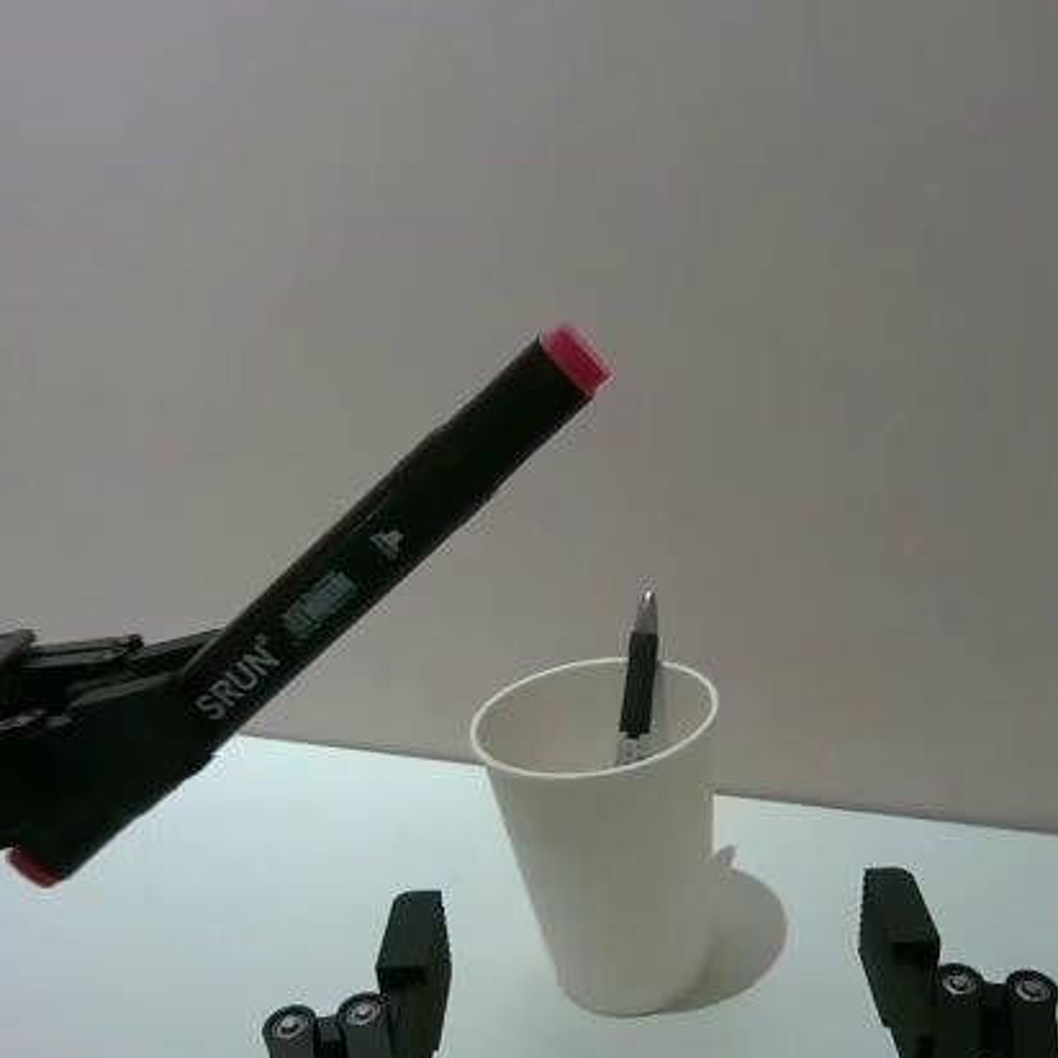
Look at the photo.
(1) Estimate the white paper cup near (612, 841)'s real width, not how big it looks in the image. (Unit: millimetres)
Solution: 70 mm
